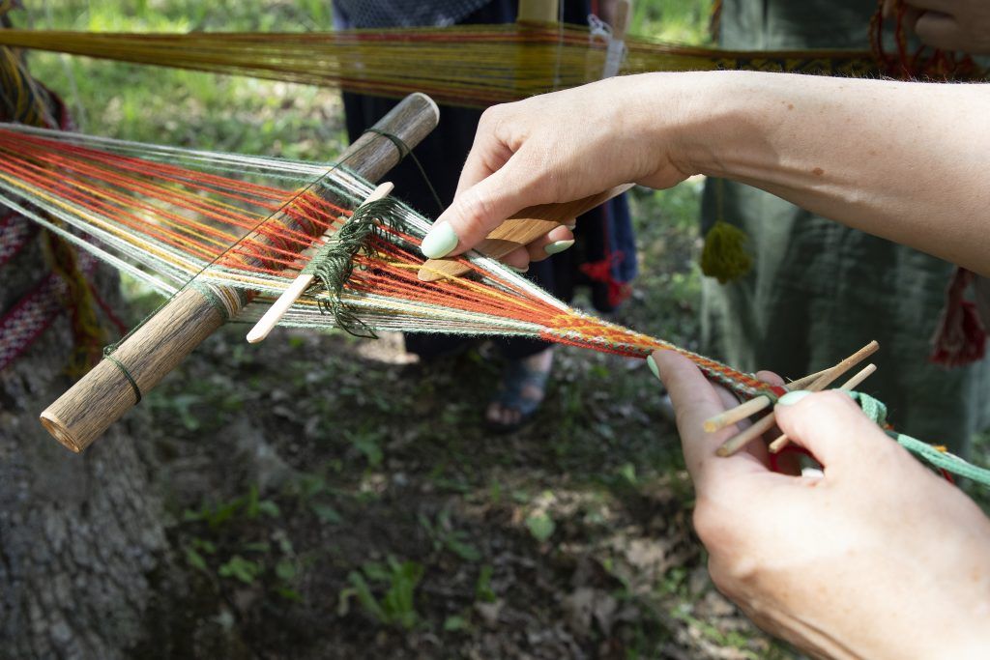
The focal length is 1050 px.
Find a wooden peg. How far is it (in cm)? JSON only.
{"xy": [201, 306], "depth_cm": 67.6}
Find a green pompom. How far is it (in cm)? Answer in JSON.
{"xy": [726, 253], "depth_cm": 113.1}
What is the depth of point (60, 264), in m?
0.950
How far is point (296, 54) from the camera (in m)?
1.033
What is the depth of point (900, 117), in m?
0.631
